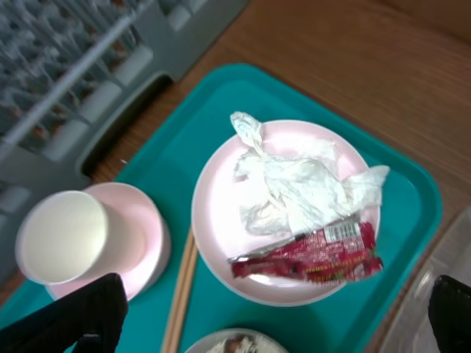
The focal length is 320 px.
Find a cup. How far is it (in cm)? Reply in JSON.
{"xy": [80, 243], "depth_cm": 26.2}
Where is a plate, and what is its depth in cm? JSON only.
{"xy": [225, 240], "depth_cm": 32.6}
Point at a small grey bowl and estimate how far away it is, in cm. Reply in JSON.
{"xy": [234, 331], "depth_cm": 27.9}
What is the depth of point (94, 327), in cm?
8.0
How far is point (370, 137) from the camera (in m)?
0.334
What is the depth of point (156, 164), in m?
0.368
